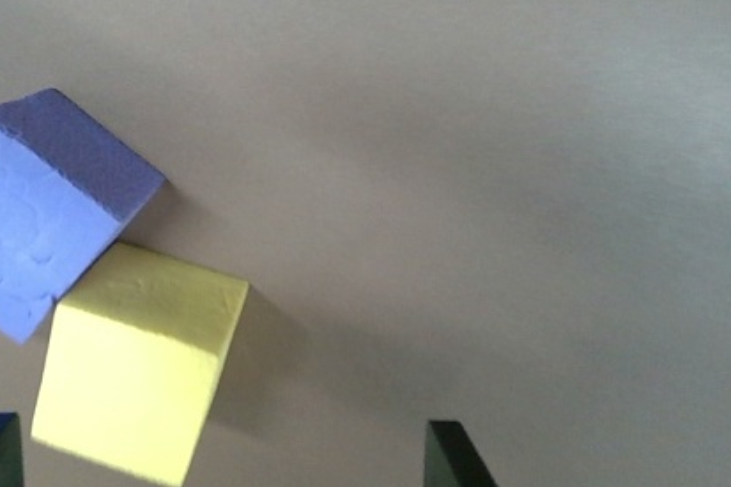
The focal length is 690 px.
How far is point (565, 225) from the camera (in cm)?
26.8
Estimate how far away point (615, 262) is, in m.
0.27
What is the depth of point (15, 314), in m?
0.24
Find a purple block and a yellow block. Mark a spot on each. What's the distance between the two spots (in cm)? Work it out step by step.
Purple block: at (36, 188), depth ~ 22.5 cm
Yellow block: at (146, 324), depth ~ 23.8 cm
Offset in the image plane ~ 5.8 cm
Depth offset = 23.8 - 22.5 = 1.3 cm
Straight-line distance = sqrt(offset in the image plane**2 + depth offset**2) = sqrt(5.8**2 + 1.3**2) = 5.9 cm
